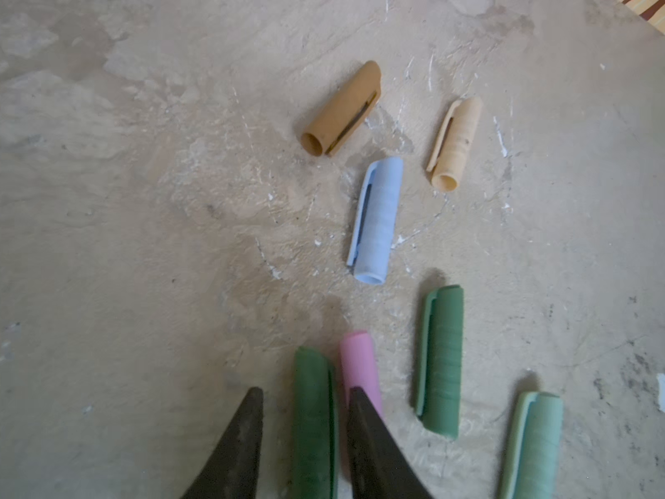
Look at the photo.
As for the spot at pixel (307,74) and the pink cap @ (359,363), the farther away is the spot at pixel (307,74).
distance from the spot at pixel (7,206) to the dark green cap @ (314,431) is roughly 5.0 inches
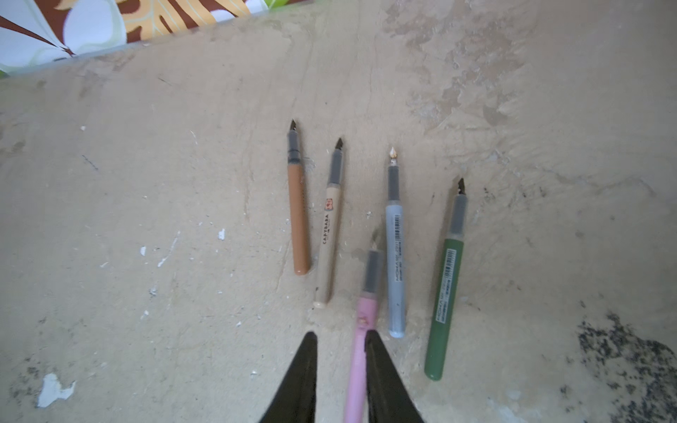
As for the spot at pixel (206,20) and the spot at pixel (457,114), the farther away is the spot at pixel (206,20).
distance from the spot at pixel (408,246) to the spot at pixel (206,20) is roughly 13.8 inches
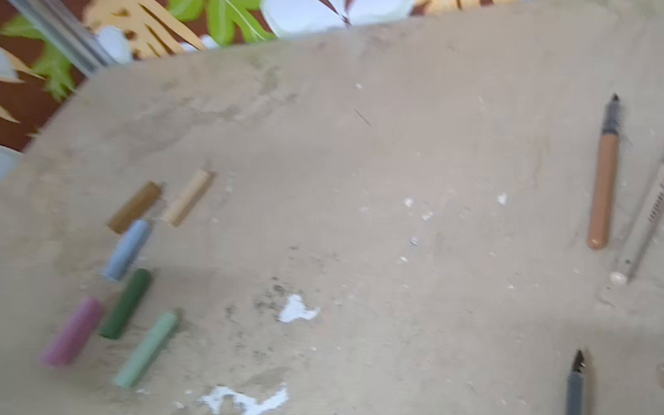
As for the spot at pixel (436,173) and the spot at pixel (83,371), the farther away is the spot at pixel (83,371).
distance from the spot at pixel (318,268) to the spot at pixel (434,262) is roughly 3.6 inches
